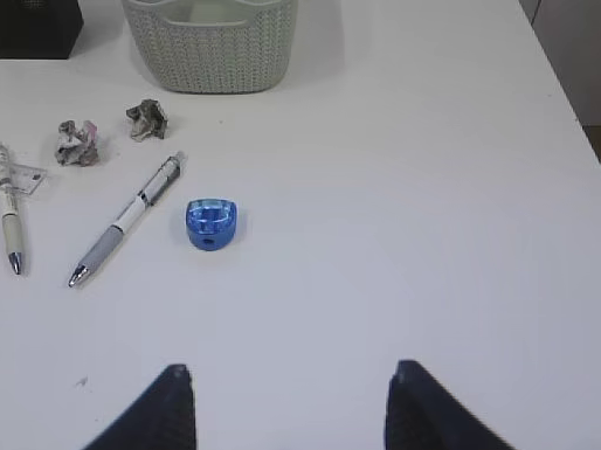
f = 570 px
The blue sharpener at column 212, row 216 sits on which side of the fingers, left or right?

left

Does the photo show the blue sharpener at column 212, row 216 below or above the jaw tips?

above

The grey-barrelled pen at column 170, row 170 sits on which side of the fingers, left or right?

left

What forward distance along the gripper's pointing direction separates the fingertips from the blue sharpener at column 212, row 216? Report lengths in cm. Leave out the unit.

30.2

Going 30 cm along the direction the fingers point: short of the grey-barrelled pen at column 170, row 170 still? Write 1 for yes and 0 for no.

1

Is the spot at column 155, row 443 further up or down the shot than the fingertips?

down

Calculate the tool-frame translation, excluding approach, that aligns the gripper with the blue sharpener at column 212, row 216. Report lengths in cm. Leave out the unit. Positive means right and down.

(-5.0, 7.5)

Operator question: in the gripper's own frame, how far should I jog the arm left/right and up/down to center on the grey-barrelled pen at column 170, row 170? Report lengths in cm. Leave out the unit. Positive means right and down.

(-8.8, 5.4)

